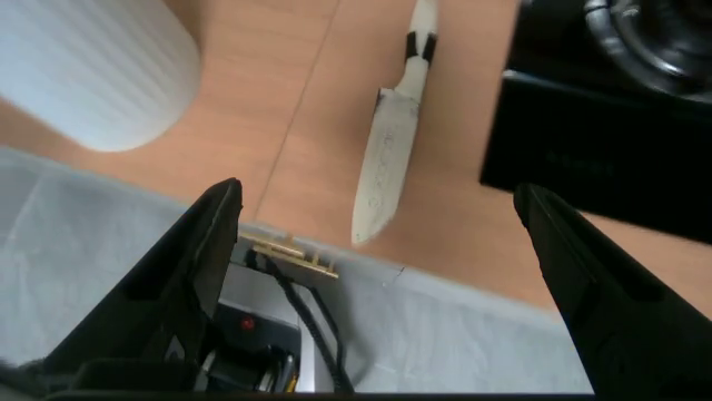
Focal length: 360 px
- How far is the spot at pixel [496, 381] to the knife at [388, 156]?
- The knife at [388, 156] lies at a distance from the spot at pixel [496, 381] of about 91.0 cm.
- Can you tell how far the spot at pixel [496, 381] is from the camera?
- Seen from the camera, the spot at pixel [496, 381] lies at a depth of 97.9 cm.
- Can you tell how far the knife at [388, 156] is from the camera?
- The knife at [388, 156] appears at a camera distance of 33.8 cm.
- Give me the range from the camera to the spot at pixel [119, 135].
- From the viewpoint of this photo, the spot at pixel [119, 135] is 33.9 cm away.
